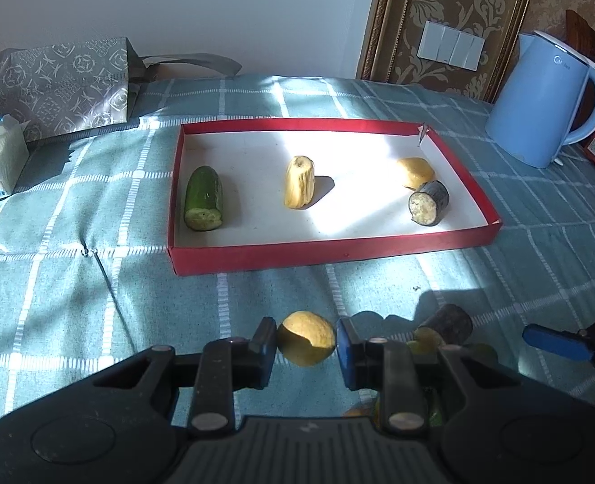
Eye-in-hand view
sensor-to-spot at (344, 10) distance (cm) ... 59
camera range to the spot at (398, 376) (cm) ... 8
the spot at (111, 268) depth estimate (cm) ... 25
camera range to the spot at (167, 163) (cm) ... 35
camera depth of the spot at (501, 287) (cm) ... 29
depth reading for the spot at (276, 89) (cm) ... 50
